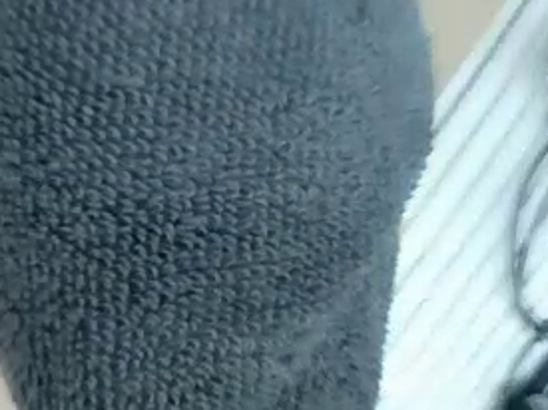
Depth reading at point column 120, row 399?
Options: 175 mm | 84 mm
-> 84 mm
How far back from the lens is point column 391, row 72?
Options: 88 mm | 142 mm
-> 88 mm
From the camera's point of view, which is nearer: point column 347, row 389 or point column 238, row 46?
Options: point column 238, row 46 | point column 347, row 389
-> point column 238, row 46
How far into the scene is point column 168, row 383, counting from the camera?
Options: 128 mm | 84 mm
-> 84 mm
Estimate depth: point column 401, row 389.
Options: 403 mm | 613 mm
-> 613 mm
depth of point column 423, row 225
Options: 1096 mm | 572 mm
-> 572 mm
